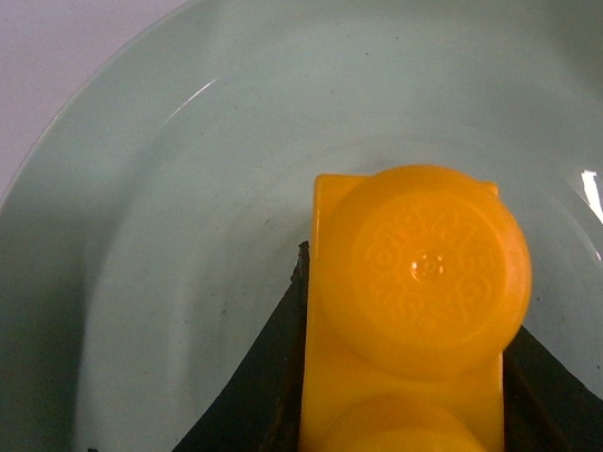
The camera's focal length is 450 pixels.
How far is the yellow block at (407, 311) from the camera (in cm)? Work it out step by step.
Physical size ~ 3.1 cm
Endpoints: (308, 305), (523, 319)
Size in the image = sqrt((523 - 308)**2 + (319 - 305)**2) = 215 px
Distance = focal length * physical size / size in the image = 450 * 3.1 / 215 = 6.5 cm
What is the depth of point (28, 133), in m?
0.120
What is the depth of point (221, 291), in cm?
10.6
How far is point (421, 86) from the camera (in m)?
0.117
